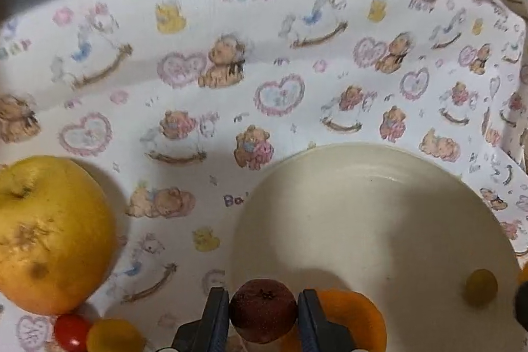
Question: Tap the small yellow fruit @ column 114, row 344 on its side nearest the dark reddish-brown fruit @ column 262, row 307. Does it scoot right or left as the camera sees it?
Answer: Left

Question: Would the small red fruit @ column 71, row 328 appear on the left or right if this photo were shown mirrored?
Answer: Right

Question: Were this image turned on its side clockwise, would the small yellow fruit @ column 114, row 344 be shown above or below the dark reddish-brown fruit @ column 262, row 307?
Answer: Above

